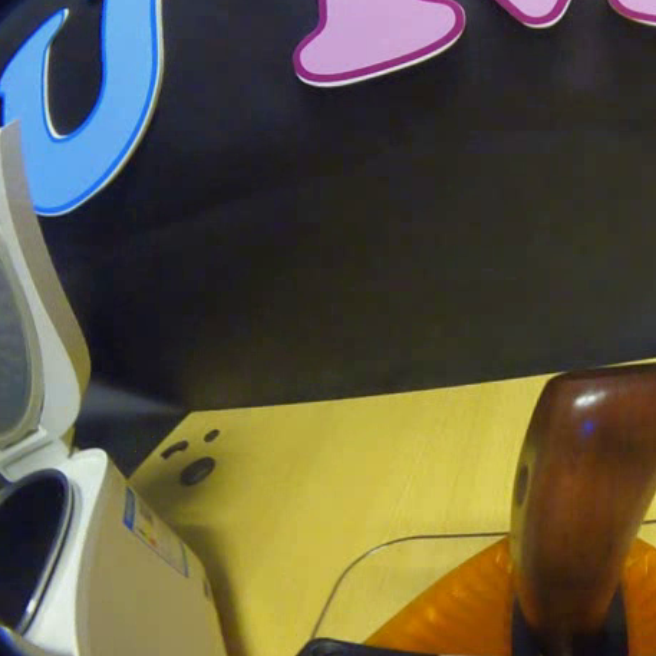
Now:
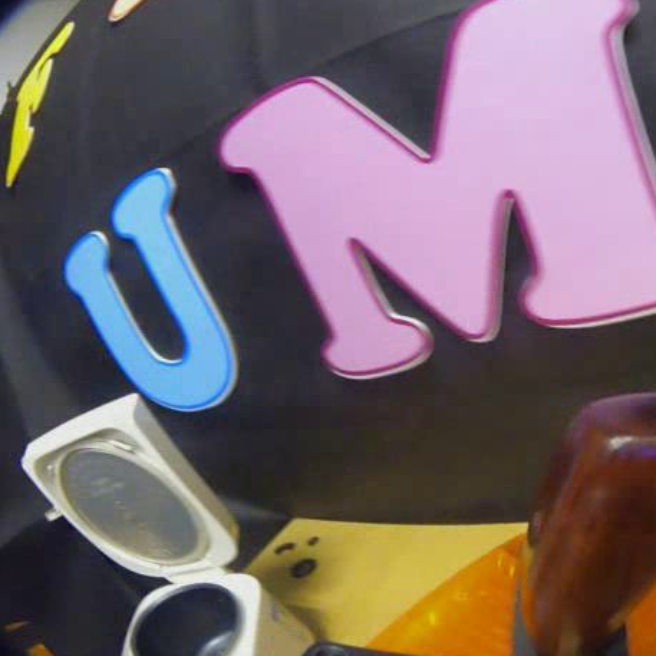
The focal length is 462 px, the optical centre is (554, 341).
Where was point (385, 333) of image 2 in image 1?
[405, 14]
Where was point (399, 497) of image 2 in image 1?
[338, 340]
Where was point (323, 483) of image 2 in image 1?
[232, 327]
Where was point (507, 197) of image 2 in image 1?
out of view
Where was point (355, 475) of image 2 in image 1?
[279, 304]
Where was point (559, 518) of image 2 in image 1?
on the gripper
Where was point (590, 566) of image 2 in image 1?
on the gripper
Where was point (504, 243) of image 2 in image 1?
out of view
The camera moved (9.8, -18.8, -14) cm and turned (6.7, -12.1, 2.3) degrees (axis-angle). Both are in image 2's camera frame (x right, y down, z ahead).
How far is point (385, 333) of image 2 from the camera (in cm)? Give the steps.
In image 1: (405, 14)
Lens distortion: too large to triangulate
Depth by eye ≈ 39.9 cm
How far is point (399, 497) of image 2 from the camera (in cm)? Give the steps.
In image 1: (338, 340)
Lens distortion: too large to triangulate
Depth by eye ≈ 57.9 cm
